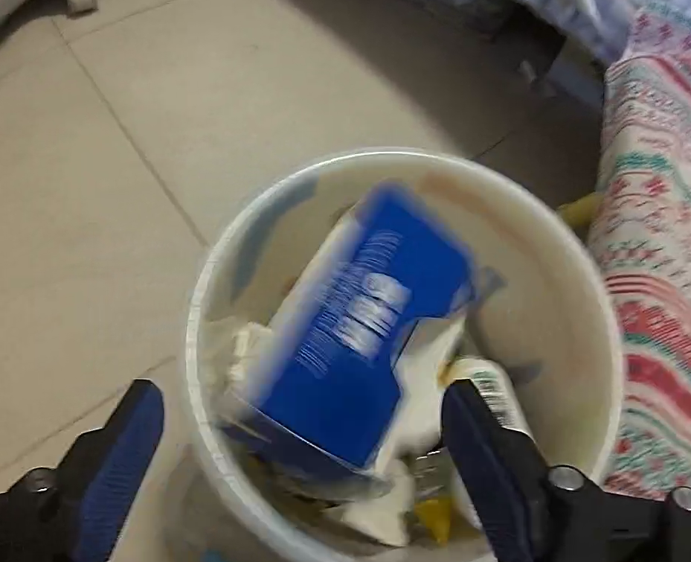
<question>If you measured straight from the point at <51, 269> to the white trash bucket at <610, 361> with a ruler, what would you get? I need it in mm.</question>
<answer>535 mm</answer>
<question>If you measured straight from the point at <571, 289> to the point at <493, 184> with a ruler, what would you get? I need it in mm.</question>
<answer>62 mm</answer>
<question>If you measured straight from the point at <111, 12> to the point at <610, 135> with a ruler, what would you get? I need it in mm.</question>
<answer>817 mm</answer>
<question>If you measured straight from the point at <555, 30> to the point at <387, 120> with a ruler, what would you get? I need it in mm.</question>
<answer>489 mm</answer>
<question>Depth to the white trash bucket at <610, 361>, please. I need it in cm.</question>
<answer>17.9 cm</answer>
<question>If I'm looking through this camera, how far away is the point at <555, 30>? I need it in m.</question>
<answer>0.794 m</answer>
